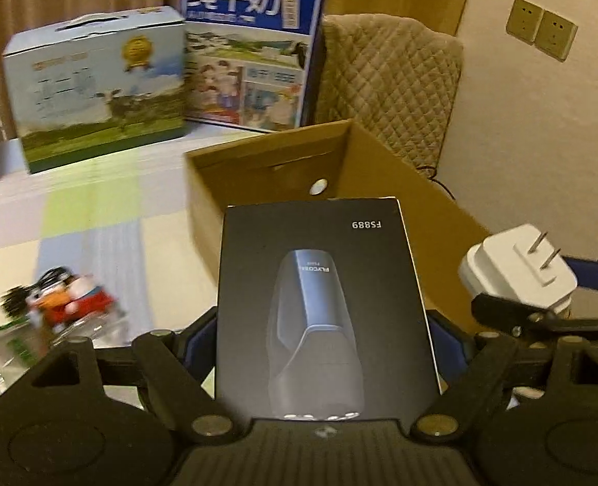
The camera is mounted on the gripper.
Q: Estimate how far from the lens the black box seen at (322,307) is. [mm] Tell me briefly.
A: Looks like 126 mm.
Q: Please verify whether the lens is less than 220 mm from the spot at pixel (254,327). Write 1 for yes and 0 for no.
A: 1
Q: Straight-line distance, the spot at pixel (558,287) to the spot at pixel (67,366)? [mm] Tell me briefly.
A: Somewhere around 244 mm.
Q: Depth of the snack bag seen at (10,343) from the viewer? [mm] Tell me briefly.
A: I'd estimate 282 mm.
